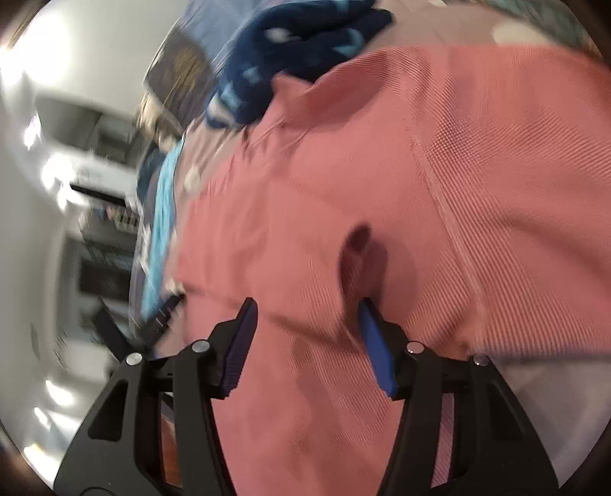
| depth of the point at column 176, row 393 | 0.050 m |
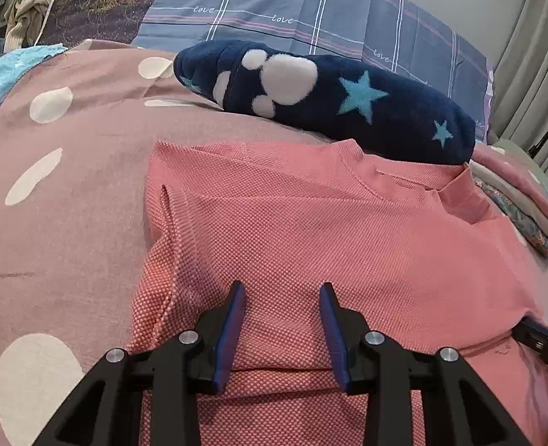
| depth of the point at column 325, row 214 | 0.154 m |
